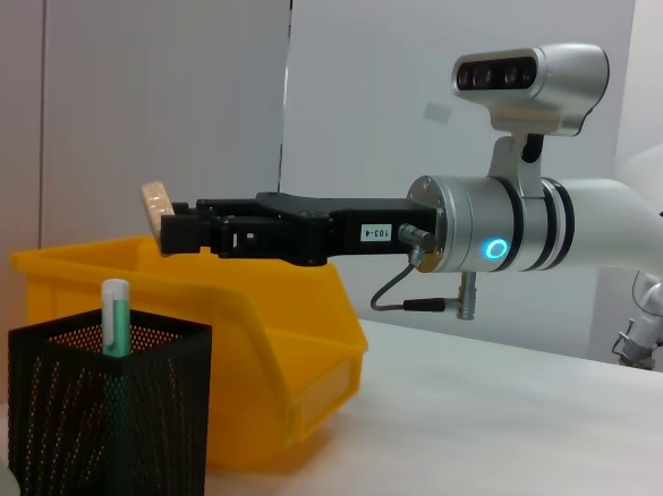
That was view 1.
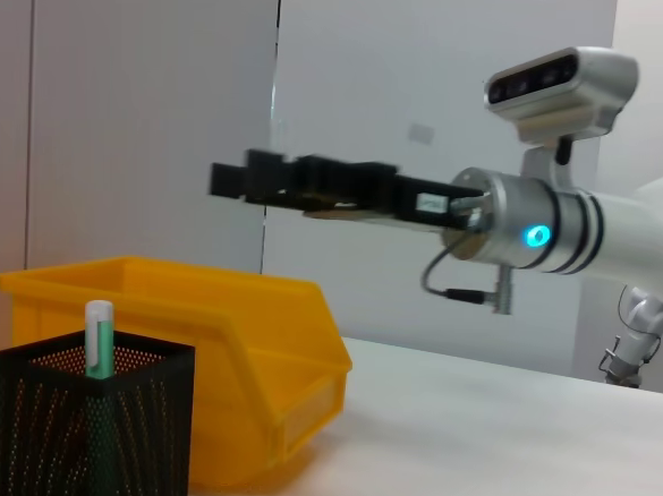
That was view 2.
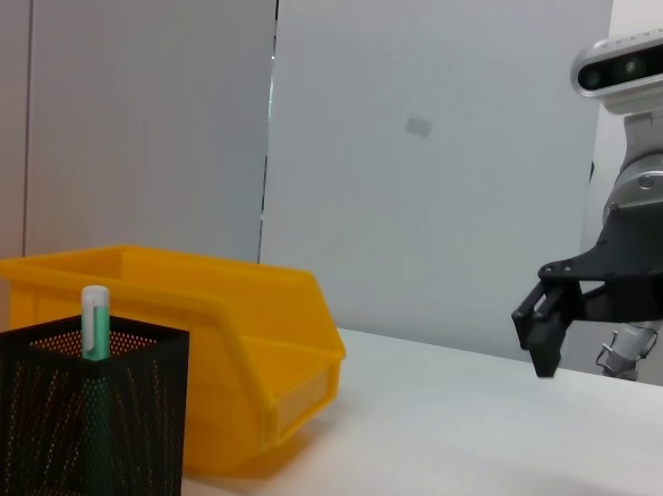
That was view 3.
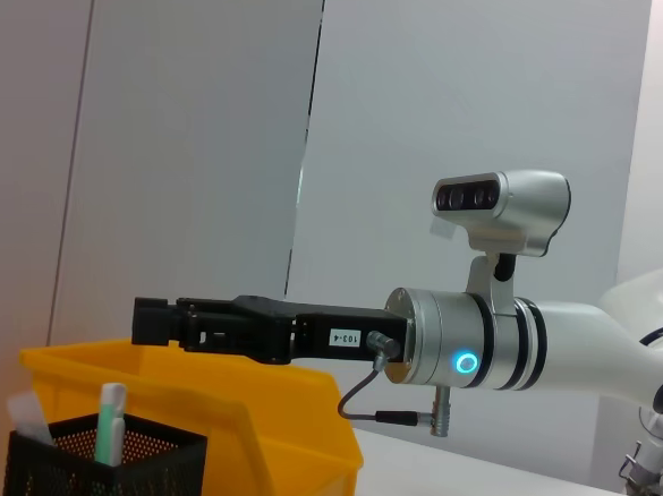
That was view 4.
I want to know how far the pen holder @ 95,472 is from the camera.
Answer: The scene depth at the pen holder @ 95,472 is 319 millimetres.
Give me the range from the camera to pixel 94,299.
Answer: Pixel 94,299 appears at a camera distance of 592 millimetres.
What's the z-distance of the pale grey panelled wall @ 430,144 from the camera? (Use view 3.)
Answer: The depth of the pale grey panelled wall @ 430,144 is 849 millimetres.
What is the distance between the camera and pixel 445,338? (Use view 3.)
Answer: Pixel 445,338 appears at a camera distance of 869 millimetres.
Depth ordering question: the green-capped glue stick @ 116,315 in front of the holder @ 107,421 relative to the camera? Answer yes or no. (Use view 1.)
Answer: No
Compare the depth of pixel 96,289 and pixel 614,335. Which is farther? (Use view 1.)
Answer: Given pixel 96,289 and pixel 614,335, the farther one from the lens is pixel 614,335.
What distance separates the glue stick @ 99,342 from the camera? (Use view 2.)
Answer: The range from the camera to the glue stick @ 99,342 is 385 millimetres.
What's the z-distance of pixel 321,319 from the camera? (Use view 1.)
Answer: From the look of it, pixel 321,319 is 538 millimetres from the camera.
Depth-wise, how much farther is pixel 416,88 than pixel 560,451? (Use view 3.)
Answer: The offset in depth of pixel 416,88 relative to pixel 560,451 is 300 millimetres.
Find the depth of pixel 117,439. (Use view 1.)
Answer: From where the picture was taken, pixel 117,439 is about 317 millimetres away.
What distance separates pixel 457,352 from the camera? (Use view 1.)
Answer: Relative to the camera, pixel 457,352 sits at a depth of 746 millimetres.
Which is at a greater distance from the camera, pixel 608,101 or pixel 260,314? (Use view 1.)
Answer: When pixel 608,101 and pixel 260,314 are compared by camera distance, the farther is pixel 608,101.
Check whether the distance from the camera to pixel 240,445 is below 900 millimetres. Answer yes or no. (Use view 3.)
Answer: Yes
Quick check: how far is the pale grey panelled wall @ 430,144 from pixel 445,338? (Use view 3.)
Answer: Measured point to point, the pale grey panelled wall @ 430,144 and pixel 445,338 are 243 millimetres apart.
